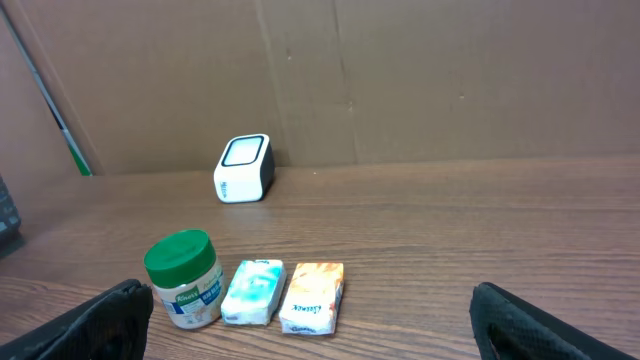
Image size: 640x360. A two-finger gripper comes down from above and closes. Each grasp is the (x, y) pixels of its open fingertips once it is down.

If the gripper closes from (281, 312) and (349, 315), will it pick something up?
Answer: Yes

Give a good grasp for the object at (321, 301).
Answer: [[272, 328], [354, 307]]

